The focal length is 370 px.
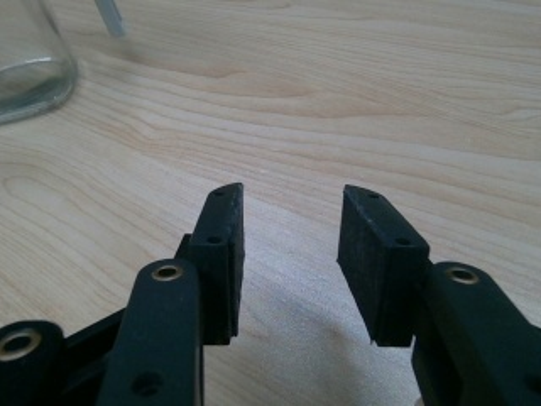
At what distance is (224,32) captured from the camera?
0.891 ft

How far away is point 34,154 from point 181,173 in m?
0.088

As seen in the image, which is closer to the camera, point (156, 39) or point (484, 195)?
point (484, 195)

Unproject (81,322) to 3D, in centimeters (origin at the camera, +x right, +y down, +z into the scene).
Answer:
(-7.0, 4.4, 13.4)

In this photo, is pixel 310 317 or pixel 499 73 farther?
pixel 499 73

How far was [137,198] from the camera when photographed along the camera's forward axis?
0.172 meters

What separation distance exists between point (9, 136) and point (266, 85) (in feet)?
0.505

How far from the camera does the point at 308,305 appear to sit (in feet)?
0.441

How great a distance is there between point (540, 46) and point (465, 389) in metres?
0.260

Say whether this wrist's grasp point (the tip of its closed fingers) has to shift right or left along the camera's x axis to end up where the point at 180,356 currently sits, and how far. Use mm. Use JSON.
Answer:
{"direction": "left", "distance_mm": 19}

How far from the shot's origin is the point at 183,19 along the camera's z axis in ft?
0.955

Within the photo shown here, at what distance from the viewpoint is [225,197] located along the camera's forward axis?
96 mm

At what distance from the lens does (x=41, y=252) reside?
156mm

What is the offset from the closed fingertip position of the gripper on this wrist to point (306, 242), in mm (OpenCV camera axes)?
(8, 10, 39)

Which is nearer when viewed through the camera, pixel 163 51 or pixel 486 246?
pixel 486 246

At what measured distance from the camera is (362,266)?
88 mm

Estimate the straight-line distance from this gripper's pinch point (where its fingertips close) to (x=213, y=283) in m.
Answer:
0.043

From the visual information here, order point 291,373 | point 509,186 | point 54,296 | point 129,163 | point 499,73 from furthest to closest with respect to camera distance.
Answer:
point 499,73, point 129,163, point 509,186, point 54,296, point 291,373

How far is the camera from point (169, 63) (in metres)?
0.249

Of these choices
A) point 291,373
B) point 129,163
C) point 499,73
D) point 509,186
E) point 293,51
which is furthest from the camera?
point 293,51

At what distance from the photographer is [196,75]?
0.237 m

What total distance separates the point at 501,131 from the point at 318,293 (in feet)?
0.427

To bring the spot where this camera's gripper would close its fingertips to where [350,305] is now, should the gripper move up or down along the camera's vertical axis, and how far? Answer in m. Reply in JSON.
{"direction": "down", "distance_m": 0.031}

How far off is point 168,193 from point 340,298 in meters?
0.092

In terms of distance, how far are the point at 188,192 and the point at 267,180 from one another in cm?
3.8

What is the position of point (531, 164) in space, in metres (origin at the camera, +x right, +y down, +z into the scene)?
(0.120, -0.018, 0.171)

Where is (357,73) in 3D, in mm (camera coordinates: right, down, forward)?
(53, -79, 226)
